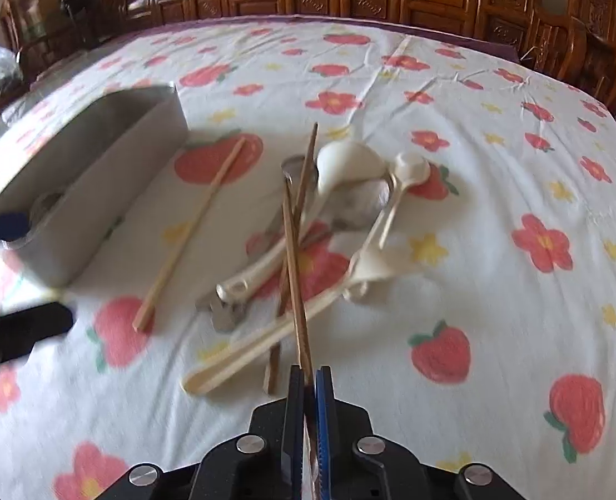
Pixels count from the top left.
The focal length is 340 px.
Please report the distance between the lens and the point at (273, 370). 165 mm
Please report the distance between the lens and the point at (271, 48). 482 mm
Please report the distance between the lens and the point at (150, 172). 271 mm
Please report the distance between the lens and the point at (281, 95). 357 mm
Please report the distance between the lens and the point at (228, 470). 62 mm
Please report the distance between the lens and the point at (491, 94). 370 mm
